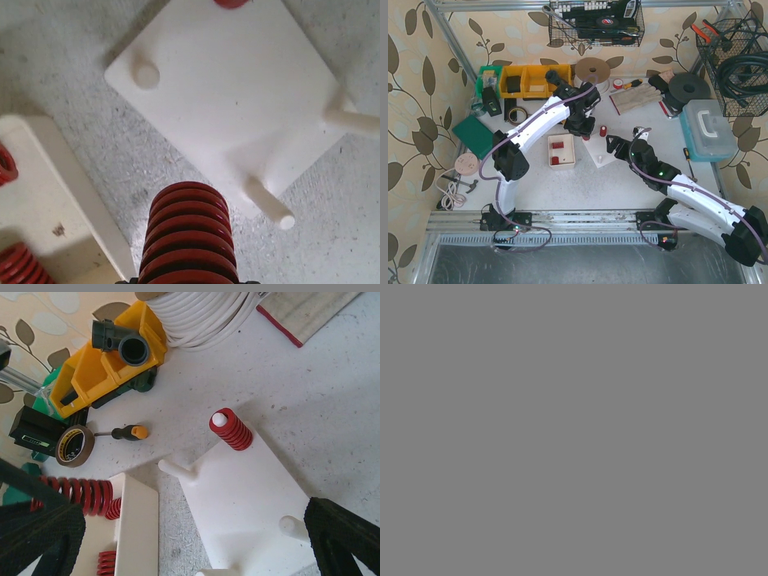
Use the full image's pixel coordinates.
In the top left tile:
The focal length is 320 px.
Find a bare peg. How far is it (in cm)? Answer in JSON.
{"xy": [269, 204], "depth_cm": 21.4}
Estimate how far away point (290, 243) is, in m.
0.29
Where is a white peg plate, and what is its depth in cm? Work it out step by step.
Location: (241, 86)
Endpoints: (162, 8), (315, 161)
Size in the image = sqrt((315 - 162)^2 + (161 - 8)^2) = 216 px
Real size ≈ 15.8 cm
Depth = focal length * real size / size in the image = 320 * 15.8 / 216 = 23.4 cm
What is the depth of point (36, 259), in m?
0.25
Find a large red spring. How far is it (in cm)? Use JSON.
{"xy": [187, 265], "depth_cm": 8.4}
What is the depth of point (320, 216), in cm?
28.9
